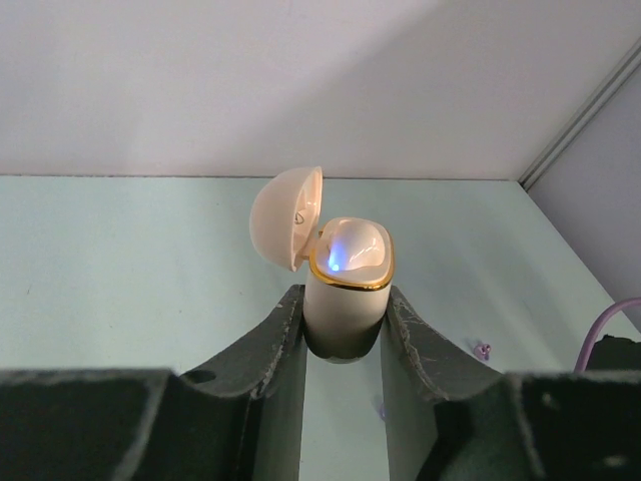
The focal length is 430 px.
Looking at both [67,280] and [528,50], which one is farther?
[528,50]

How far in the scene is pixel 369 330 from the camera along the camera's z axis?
4.44 inches

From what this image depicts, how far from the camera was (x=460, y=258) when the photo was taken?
2.418 feet

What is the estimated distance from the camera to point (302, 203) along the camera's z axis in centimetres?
11.5

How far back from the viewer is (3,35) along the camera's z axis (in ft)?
1.48

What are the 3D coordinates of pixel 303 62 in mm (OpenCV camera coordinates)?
(-21, -239, 581)

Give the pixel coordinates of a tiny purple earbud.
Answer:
[481,348]

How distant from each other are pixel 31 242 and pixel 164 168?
0.20m

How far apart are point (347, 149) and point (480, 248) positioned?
11.95 inches

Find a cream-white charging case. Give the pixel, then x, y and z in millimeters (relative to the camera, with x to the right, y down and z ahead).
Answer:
[348,300], at (7, 15, 106)

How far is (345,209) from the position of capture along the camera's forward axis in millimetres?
724

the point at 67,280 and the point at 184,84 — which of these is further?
the point at 184,84

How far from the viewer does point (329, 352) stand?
4.54 inches

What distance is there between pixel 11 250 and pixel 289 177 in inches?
19.87

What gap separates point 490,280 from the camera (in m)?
0.73

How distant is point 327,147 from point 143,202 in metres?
0.29

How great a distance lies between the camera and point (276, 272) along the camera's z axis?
592 millimetres

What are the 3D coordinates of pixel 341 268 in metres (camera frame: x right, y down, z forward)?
(0.005, 0.007, 0.107)
